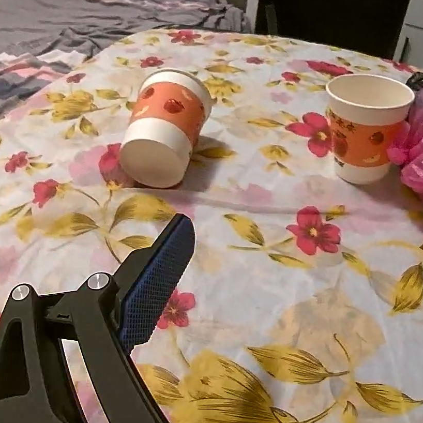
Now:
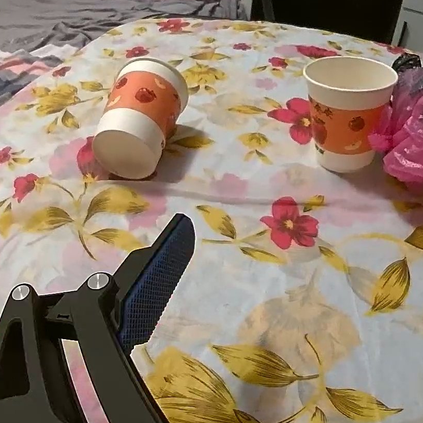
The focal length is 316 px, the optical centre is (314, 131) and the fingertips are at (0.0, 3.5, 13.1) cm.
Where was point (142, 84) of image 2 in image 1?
[170, 95]
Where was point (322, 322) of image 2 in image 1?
[349, 322]
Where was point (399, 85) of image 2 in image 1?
[416, 102]
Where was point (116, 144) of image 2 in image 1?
[145, 152]
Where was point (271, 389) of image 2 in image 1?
[305, 386]
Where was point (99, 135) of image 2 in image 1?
[127, 144]
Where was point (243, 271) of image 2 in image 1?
[272, 276]
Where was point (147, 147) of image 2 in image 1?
[176, 157]
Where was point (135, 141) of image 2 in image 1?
[165, 151]
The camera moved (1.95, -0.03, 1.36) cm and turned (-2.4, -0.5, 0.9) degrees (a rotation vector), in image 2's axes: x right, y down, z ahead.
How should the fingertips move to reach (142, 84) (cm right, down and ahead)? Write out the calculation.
Match in image 1: (170, 95)
Lens distortion: too large to triangulate
Depth by eye ~ 21.2 cm
Right of the camera ~ -13.0 cm
Down from the camera ~ -3.6 cm
From the fingertips = (right, down, depth) - fingertips = (-13.0, -3.6, 21.2) - (0.0, 3.5, 13.1) = (-13.0, -7.1, 8.1) cm
Would closing now pinch that exact spot? no
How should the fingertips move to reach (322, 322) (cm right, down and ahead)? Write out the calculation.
Match in image 1: (349, 322)
Lens distortion: too large to triangulate
Depth by eye ~ 15.3 cm
Right of the camera ~ 0.5 cm
Down from the camera ~ 10.7 cm
From the fingertips = (right, down, depth) - fingertips = (0.5, 10.7, 15.3) - (0.0, 3.5, 13.1) = (0.5, 7.2, 2.2) cm
Would closing now pinch that exact spot? no
